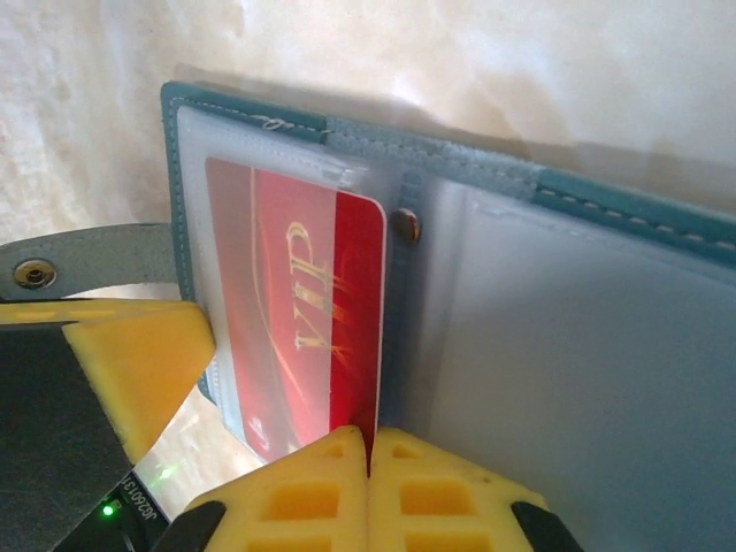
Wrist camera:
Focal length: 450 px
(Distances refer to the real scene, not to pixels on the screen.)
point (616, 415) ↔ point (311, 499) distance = 48mm
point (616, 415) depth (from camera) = 64mm
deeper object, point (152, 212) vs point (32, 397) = point (152, 212)
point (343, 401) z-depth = 94mm
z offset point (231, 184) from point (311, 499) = 30mm
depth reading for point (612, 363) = 62mm
